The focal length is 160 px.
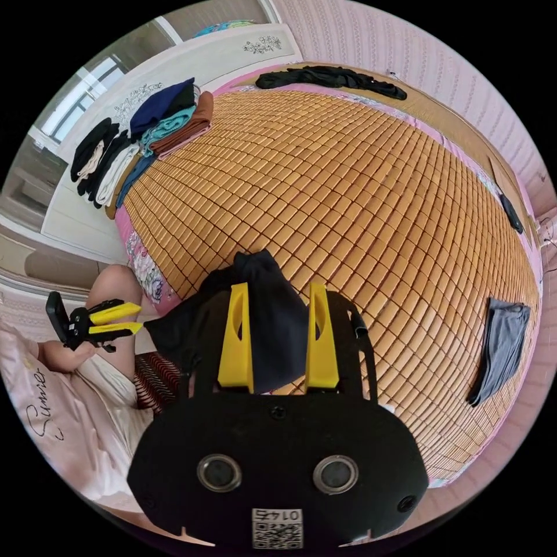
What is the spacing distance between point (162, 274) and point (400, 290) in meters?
0.501

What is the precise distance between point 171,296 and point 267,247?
0.793ft

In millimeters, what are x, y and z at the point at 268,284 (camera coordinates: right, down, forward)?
(-18, 2, 261)

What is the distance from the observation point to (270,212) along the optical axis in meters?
0.305

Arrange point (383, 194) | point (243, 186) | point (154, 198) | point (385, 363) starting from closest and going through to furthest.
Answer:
1. point (385, 363)
2. point (383, 194)
3. point (243, 186)
4. point (154, 198)

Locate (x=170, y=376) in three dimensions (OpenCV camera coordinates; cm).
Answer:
(-40.4, 34.3, 46.3)

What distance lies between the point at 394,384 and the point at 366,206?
0.334 m

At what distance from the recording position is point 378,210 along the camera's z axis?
0.879ft

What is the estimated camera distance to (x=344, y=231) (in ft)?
0.895

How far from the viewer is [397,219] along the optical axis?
0.838ft

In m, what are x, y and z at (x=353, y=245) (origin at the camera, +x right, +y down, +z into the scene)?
(0.129, -0.068, 0.266)

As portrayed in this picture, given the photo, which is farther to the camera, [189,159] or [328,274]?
[189,159]

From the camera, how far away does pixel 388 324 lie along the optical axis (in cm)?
22.7

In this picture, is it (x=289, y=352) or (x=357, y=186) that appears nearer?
(x=289, y=352)

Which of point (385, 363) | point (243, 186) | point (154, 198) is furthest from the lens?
point (154, 198)

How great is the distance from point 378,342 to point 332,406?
0.236 m

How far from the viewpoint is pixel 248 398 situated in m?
0.047

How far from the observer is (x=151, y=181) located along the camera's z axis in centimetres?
43.7

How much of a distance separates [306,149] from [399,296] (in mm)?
388

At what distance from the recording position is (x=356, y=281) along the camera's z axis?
0.252 m

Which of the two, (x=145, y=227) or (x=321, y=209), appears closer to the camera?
(x=321, y=209)

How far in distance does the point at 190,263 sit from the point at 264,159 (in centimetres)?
31.1

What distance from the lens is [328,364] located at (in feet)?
0.209
